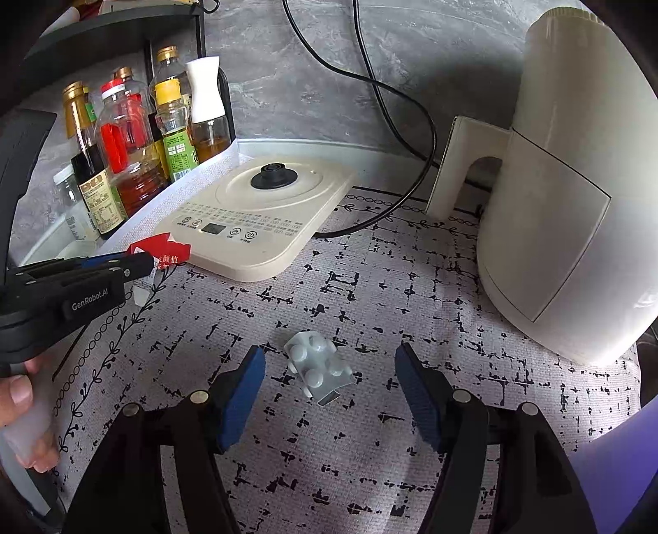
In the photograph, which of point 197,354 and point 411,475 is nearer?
point 411,475

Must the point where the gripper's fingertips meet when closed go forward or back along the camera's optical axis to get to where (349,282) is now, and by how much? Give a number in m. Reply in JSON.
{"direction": "forward", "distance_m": 0.079}

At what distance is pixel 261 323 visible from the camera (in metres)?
0.180

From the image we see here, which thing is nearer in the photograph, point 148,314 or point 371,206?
point 148,314

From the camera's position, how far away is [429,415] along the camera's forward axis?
0.072 metres

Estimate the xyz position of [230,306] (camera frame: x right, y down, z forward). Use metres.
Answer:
(-0.079, 0.020, 0.191)

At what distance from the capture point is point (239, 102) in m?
0.312

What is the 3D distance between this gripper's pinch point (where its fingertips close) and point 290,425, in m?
0.053

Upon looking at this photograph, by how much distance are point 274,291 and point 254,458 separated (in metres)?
0.128

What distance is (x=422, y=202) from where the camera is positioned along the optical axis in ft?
0.998

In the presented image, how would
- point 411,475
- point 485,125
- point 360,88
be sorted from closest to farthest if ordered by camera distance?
point 411,475
point 485,125
point 360,88

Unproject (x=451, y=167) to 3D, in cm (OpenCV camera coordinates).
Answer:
(11.1, -10.3, 19.3)

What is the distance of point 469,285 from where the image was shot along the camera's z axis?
0.666ft

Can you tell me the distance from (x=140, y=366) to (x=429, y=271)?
0.845 feet

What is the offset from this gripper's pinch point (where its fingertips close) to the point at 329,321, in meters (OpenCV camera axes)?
(0.000, -0.008, 0.053)

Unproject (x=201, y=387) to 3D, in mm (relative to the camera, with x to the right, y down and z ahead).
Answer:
(-85, 71, 143)

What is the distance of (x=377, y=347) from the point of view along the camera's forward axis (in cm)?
16.7

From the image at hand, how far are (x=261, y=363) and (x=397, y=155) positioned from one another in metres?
0.304

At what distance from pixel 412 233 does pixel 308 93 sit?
0.241 metres

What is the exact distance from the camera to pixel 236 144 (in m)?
0.349

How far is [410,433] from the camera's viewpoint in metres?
0.124

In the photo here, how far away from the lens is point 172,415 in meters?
0.062

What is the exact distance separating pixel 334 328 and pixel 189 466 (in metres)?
0.140

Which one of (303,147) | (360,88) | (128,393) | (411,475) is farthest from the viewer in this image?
(303,147)

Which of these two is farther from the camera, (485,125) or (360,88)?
(360,88)

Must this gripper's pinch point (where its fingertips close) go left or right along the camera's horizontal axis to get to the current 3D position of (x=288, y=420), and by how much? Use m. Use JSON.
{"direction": "left", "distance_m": 0.025}

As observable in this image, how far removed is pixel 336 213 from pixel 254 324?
0.526 ft
